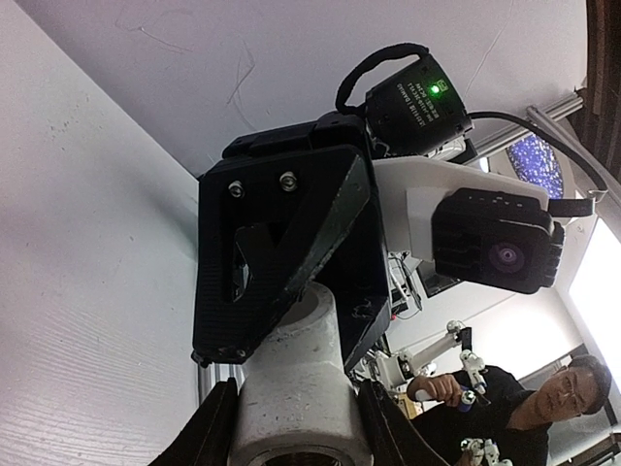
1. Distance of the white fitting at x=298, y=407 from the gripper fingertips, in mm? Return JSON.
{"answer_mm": 25}
